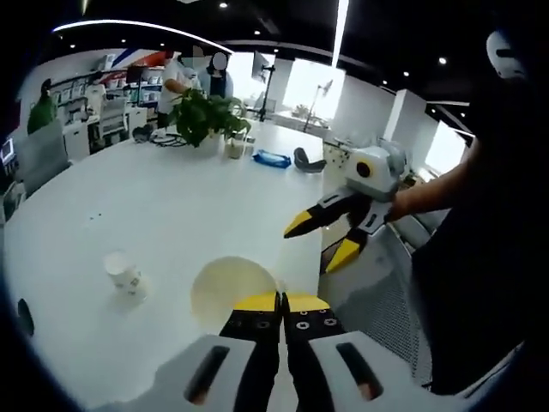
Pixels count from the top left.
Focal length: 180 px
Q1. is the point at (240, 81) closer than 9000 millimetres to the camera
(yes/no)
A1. Yes

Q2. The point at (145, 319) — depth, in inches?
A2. 7.7 inches

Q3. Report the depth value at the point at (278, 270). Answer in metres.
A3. 0.369 metres

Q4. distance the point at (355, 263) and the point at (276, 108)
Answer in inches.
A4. 224.2 inches

